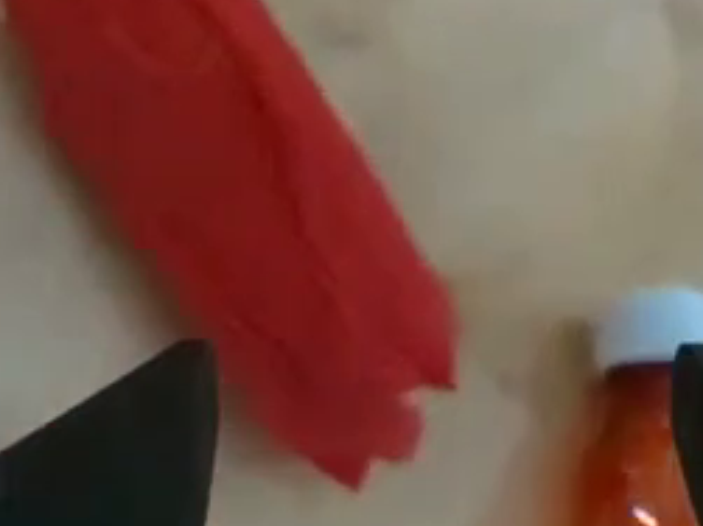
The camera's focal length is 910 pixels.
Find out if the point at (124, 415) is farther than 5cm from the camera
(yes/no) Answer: yes
